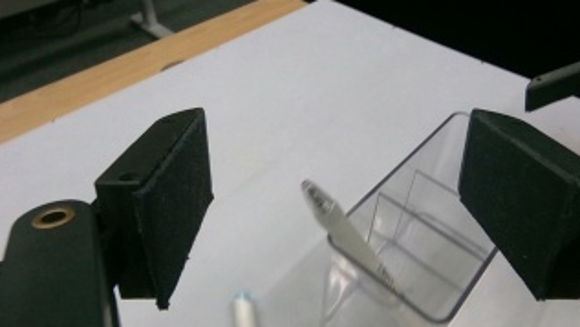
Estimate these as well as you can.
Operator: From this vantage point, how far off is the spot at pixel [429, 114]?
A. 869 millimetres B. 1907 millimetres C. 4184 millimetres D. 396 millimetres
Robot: D
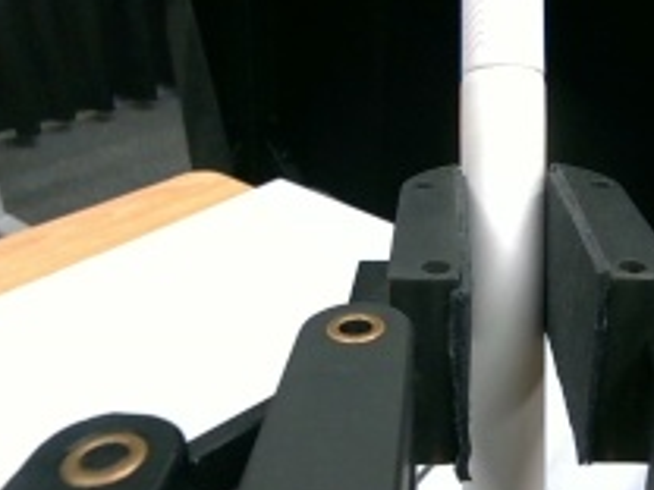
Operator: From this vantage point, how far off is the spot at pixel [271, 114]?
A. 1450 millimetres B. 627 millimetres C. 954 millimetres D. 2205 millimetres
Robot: A
